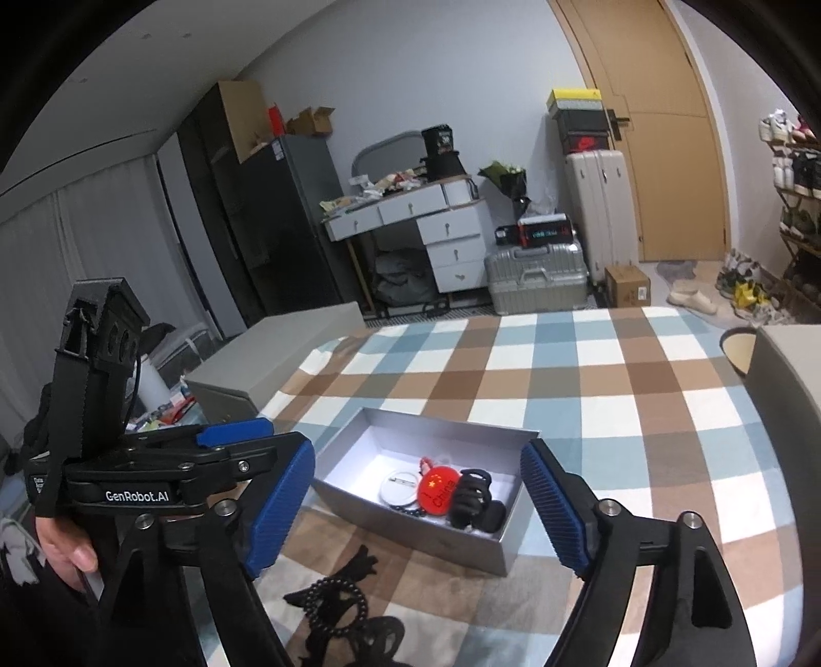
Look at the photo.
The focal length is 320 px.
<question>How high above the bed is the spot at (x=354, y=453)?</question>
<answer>It's 3.0 cm up.</answer>
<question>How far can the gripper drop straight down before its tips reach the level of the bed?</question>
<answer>The drop is 14.6 cm.</answer>
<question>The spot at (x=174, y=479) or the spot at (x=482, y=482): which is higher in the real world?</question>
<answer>It's the spot at (x=174, y=479).</answer>
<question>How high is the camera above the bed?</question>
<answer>The camera is at 23.7 cm.</answer>
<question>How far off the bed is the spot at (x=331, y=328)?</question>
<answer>It's 3.1 cm up.</answer>
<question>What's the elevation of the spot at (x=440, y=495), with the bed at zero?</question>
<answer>Its height is 2.2 cm.</answer>
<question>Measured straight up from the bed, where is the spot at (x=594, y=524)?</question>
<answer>It's 15.4 cm up.</answer>
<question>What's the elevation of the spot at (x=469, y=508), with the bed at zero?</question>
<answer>It's 4.2 cm up.</answer>
